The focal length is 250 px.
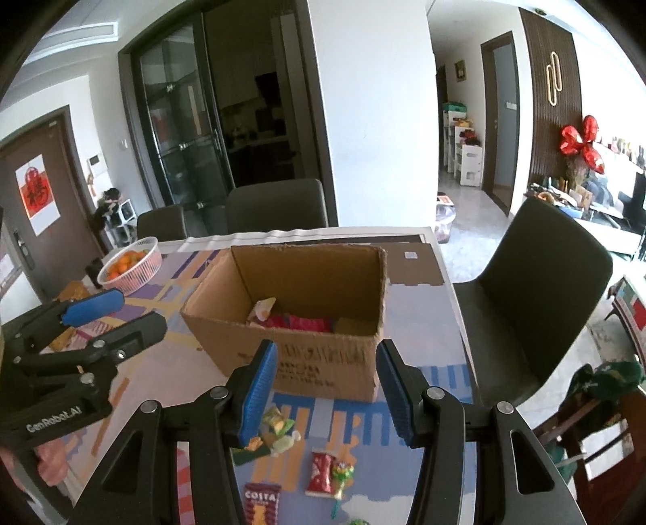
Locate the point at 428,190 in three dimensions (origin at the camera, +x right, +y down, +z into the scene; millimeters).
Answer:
(581, -500, 1277)

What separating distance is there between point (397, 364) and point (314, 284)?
28.3cm

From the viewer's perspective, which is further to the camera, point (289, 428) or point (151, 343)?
point (289, 428)

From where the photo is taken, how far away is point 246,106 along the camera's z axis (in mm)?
2883

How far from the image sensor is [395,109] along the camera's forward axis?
3.362 feet

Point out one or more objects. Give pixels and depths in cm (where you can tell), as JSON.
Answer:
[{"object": "open cardboard box", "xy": [315, 275], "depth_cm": 35.9}, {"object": "light green packet", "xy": [277, 420], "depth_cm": 27.7}, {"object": "Costa box", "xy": [261, 505]}, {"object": "red packet", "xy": [321, 473], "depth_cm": 21.5}]

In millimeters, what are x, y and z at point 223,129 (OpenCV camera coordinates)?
(-711, -1024, 1382)

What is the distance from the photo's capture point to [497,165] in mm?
2560

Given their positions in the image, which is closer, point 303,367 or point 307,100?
point 303,367

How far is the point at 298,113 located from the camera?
50.56 inches

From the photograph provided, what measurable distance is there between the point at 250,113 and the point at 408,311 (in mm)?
3779

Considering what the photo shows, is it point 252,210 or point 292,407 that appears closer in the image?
point 292,407

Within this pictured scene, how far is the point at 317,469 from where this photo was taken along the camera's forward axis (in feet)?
0.719

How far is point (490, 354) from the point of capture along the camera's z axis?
1.773ft

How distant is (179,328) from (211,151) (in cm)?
149.8

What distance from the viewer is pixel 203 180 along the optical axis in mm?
1622

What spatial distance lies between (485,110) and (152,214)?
142.26 inches

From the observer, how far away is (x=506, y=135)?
2136 mm
